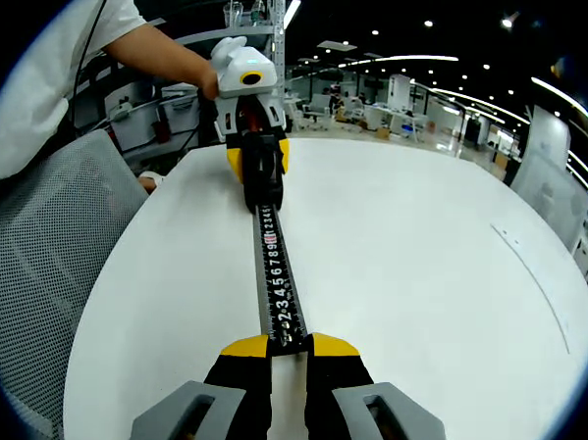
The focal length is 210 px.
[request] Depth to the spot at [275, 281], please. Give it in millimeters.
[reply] The distance between the camera and the spot at [275, 281] comes out to 149 mm.
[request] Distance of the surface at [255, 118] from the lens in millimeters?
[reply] The distance between the camera and the surface at [255, 118] comes out to 277 mm.
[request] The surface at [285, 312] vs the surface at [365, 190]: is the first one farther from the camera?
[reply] no
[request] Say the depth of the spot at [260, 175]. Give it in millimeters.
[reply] The spot at [260, 175] has a depth from the camera of 227 mm.
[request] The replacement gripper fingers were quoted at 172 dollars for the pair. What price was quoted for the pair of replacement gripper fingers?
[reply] The pair was quoted at 172 dollars.
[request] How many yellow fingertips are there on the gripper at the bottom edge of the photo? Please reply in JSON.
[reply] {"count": 2}
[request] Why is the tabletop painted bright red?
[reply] It isn't red; it's white.
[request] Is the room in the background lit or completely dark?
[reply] It is lit, with bright strip lights and small spotlights on a dark ceiling.
